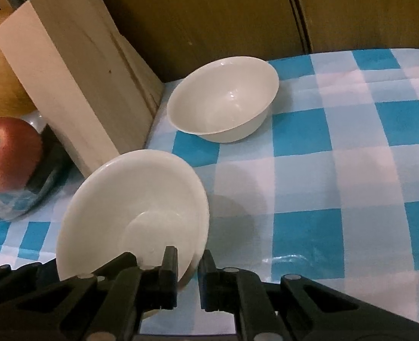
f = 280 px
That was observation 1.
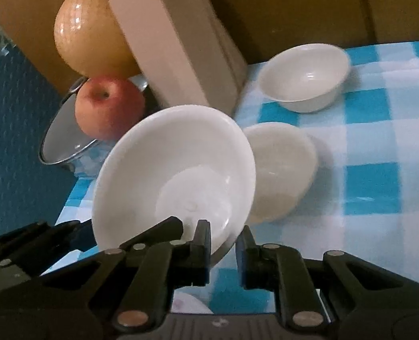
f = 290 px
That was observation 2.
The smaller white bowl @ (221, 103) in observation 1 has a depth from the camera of 316 mm.
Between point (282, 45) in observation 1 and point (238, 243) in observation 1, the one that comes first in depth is point (238, 243) in observation 1.
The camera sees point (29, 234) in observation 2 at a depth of 170 mm.
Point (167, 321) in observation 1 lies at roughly 202 mm from the camera.
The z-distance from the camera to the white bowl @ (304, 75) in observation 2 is 366 mm.
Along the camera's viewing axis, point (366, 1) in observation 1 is 253 mm out.
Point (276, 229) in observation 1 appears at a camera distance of 218 mm.
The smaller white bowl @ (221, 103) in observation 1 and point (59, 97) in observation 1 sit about 175 mm from each other.
